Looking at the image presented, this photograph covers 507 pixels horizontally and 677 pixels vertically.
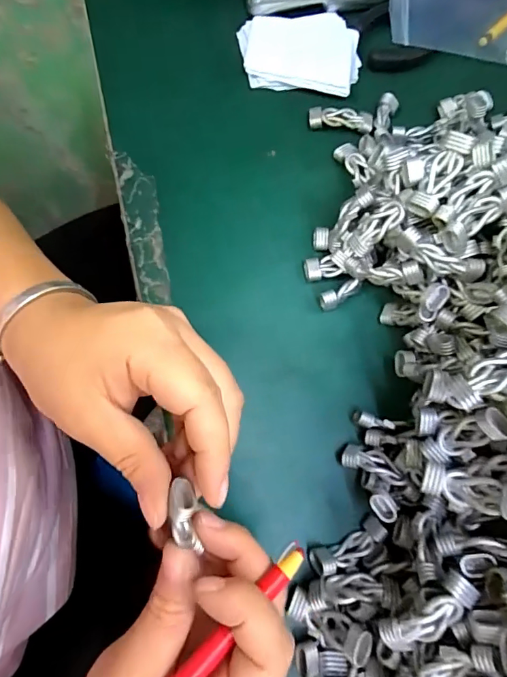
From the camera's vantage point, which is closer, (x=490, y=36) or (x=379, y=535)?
(x=379, y=535)

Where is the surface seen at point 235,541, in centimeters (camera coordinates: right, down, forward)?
(-0.8, 8.8, 20.3)

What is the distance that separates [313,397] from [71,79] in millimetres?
1248

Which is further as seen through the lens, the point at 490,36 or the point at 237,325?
the point at 490,36

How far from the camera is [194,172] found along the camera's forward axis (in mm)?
304

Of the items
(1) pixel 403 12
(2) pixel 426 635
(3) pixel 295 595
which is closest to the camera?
(2) pixel 426 635

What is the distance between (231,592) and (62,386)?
0.106 metres

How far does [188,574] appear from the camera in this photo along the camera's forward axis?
7.70 inches

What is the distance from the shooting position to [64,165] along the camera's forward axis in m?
1.057

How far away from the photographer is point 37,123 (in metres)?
1.081

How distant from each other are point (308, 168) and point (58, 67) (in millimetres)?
1170

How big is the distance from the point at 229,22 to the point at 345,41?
89mm

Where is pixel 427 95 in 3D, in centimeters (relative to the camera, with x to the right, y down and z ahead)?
(13.8, -19.4, 33.2)

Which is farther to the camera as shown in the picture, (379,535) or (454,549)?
(379,535)

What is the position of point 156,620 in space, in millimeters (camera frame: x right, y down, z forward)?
(-40, 115, 192)

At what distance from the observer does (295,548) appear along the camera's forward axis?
8.05 inches

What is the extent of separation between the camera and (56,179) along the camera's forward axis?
1.069 m

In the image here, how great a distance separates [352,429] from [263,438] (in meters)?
0.054

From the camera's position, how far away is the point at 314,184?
296 mm

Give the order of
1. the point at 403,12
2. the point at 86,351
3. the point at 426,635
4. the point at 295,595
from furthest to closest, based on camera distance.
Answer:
the point at 403,12 > the point at 295,595 > the point at 426,635 > the point at 86,351

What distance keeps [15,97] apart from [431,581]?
52.95 inches

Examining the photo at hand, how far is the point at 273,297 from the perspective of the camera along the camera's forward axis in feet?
0.925

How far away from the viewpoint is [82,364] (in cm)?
17.7
